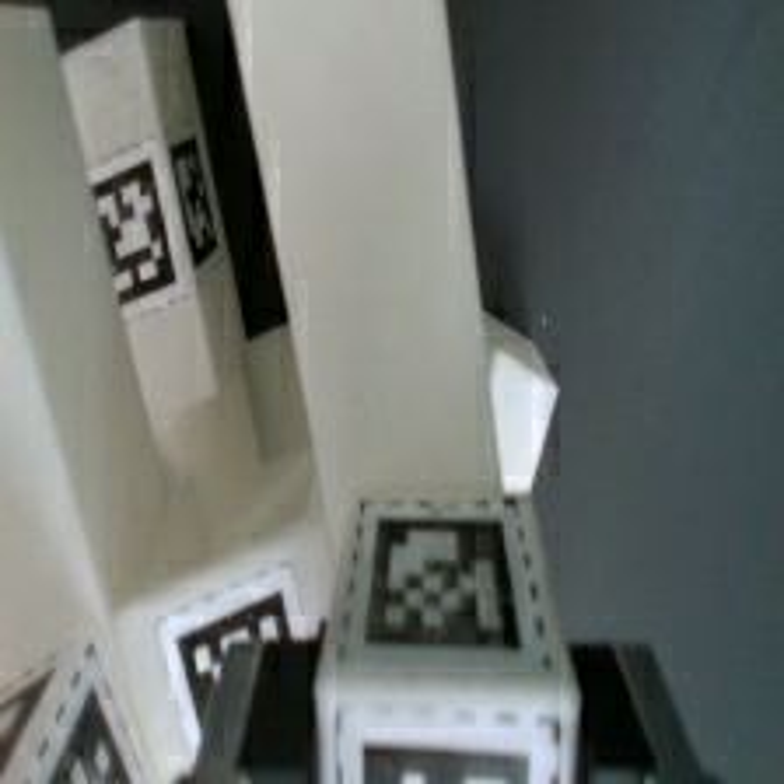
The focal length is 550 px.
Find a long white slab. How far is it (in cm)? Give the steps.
Pixel: (351, 103)
Edges: (280, 270), (469, 233)
Size in the image = √((469 − 280)² + (270 − 233)²) = 193 px
Physical size ≈ 3.0 cm
Distance = focal length × physical size ÷ size in the image = 550 × 3.0 ÷ 193 = 8.5 cm
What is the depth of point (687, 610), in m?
0.221
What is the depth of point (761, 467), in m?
0.211
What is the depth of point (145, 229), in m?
0.153
